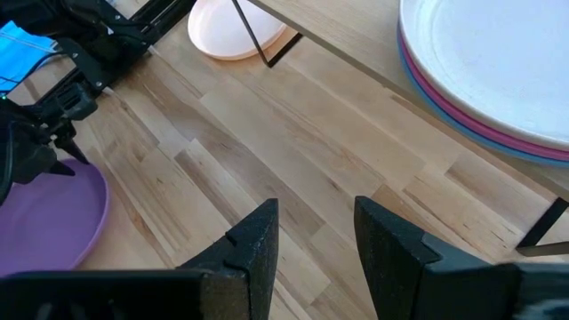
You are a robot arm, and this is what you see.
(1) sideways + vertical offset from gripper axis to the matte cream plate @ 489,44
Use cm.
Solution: The in-plane displacement from the gripper axis to the matte cream plate @ 489,44 amounts to 12.4 cm right and 6.1 cm up.
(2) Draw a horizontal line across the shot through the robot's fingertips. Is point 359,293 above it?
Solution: No.
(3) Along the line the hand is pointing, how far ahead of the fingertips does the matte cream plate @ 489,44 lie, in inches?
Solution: That'd be 4.5 in.
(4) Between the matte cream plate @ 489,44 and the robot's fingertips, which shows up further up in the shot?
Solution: The matte cream plate @ 489,44 is further up in the shot.
